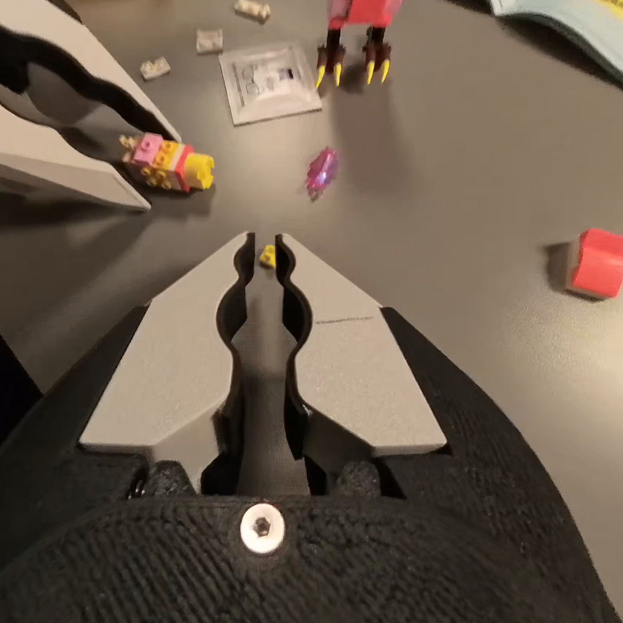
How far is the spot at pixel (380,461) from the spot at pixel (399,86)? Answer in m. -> About 0.209 m.
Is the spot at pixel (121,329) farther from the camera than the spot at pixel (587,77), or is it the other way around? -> The spot at pixel (587,77).
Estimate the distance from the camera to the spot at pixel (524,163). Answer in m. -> About 0.193 m.
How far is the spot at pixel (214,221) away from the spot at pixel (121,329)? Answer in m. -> About 0.100 m.
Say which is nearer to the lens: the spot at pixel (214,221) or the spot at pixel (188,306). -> The spot at pixel (188,306).
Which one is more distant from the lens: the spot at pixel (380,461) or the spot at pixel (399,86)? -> The spot at pixel (399,86).
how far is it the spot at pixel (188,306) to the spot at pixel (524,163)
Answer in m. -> About 0.185 m.
